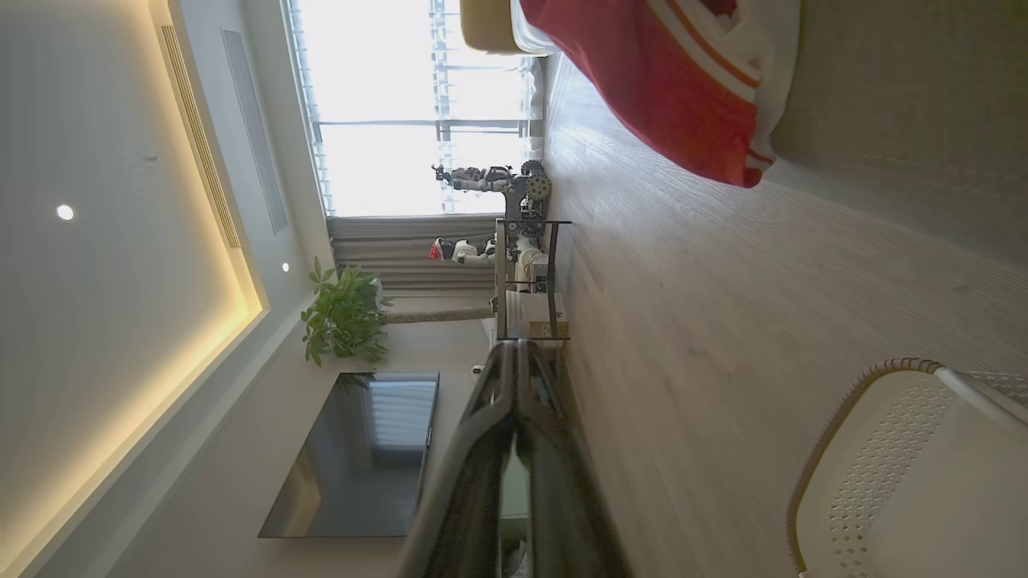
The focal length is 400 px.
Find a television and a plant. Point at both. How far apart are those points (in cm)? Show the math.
Television: at (351, 486), depth ≈ 233.2 cm
Plant: at (344, 318), depth ≈ 369.0 cm
Gap in the image plane ≈ 107.7 cm
Depth gap = 369.0 − 233.2 = 135.8 cm
Total distance = √(gap in the image plane² + depth gap²) = √(107.7² + 135.8²) = 173.3 cm
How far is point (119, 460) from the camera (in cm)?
211.0
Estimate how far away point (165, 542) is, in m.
2.217
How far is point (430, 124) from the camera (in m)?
3.711
